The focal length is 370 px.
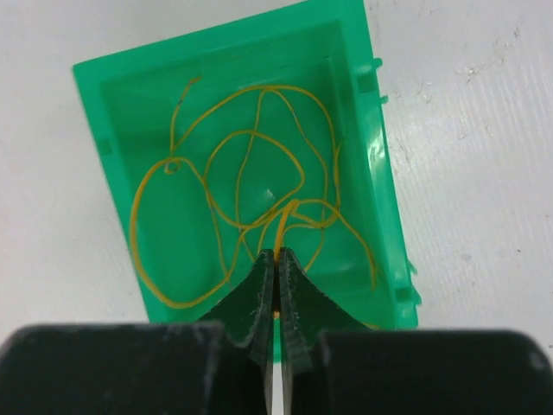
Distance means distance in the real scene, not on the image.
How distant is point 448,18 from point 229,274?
7.88 inches

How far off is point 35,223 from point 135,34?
145mm

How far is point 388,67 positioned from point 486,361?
0.21 m

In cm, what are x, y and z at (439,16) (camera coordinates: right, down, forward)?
(9.1, -10.7, 20.7)

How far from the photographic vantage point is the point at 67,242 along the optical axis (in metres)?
0.26

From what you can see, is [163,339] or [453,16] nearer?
[163,339]

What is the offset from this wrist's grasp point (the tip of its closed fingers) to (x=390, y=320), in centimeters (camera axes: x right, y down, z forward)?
(5.2, 3.3, 2.1)

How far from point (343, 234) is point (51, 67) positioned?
21.2 cm

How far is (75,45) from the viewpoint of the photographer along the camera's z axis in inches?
9.07

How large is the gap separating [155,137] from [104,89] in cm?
4.2

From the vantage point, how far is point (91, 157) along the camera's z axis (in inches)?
9.61

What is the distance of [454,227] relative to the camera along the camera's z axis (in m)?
0.23

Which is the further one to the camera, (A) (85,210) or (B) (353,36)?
(A) (85,210)

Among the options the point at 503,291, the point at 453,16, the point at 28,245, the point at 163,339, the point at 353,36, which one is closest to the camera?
the point at 163,339

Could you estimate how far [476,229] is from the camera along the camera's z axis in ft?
0.75

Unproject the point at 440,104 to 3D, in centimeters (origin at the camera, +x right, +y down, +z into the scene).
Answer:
(9.6, -6.0, 21.6)

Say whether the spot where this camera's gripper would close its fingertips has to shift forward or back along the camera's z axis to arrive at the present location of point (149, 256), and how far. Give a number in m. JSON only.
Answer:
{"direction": "forward", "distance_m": 0.022}

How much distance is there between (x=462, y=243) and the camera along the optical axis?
9.10 inches

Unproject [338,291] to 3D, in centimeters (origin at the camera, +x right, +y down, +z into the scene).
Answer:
(4.1, 5.5, 24.4)

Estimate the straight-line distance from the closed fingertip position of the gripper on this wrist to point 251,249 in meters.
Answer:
0.10

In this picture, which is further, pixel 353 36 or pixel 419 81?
pixel 419 81

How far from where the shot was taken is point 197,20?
220 mm

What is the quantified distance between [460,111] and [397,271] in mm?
114

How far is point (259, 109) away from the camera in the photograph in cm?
22.5

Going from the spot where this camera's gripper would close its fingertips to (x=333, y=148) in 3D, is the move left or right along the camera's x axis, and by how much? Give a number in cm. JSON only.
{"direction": "right", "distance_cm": 3.4}

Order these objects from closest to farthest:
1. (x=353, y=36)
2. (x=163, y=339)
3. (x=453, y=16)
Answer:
(x=163, y=339)
(x=353, y=36)
(x=453, y=16)

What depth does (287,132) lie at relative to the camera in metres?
0.23
